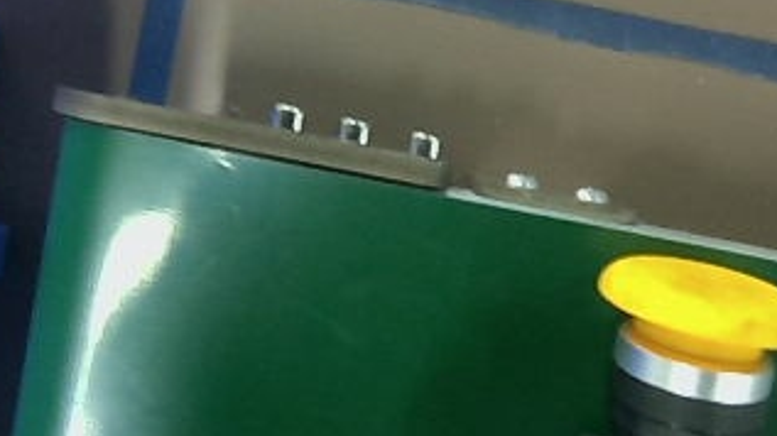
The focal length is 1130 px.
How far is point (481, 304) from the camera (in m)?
0.235
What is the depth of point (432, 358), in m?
0.236
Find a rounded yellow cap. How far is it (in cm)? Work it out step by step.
Pixel: (707, 314)
Edge pixels: (691, 360), (717, 269)
Size in the image = √((717 − 691)² + (360 − 269)²) = 95 px
True size ≈ 2.0 cm
Distance = focal length × true size / size in the image = 1130 × 2.0 / 95 = 23.8 cm
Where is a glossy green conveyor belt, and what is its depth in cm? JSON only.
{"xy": [319, 380], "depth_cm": 23.6}
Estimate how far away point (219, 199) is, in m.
0.232
